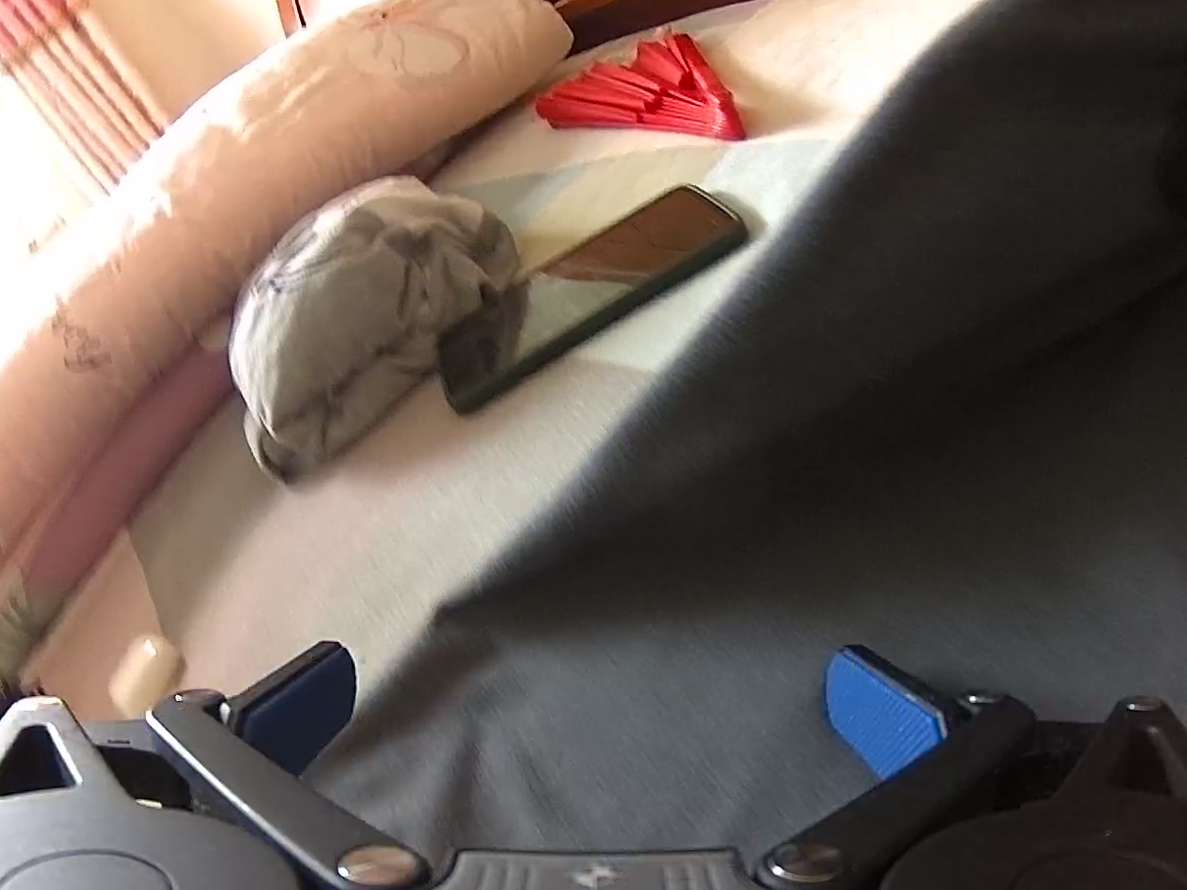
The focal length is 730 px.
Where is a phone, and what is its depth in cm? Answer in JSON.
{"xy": [685, 230], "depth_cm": 33.1}
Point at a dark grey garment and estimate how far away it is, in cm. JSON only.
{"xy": [1012, 424], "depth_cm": 16.3}
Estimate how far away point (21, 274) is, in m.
1.669
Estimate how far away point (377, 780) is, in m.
0.206
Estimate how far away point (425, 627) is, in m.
0.248
